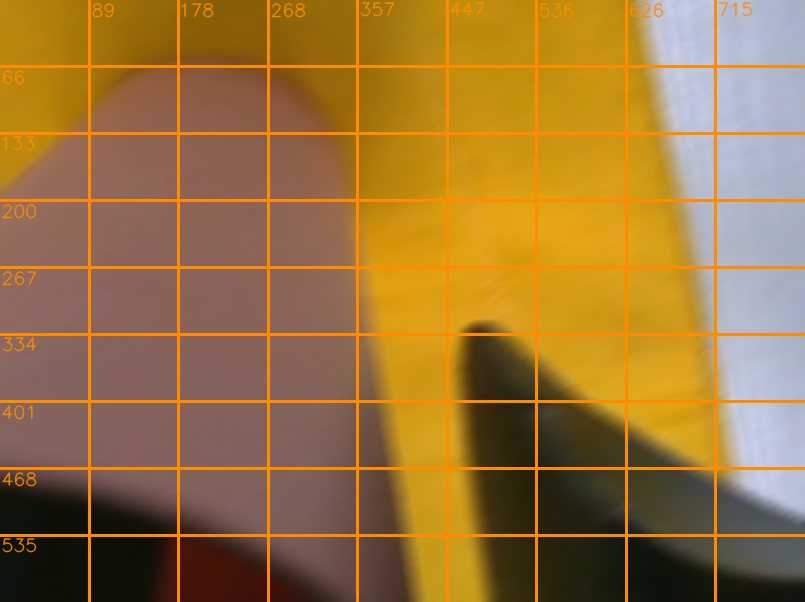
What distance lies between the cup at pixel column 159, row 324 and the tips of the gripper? 0.052 metres
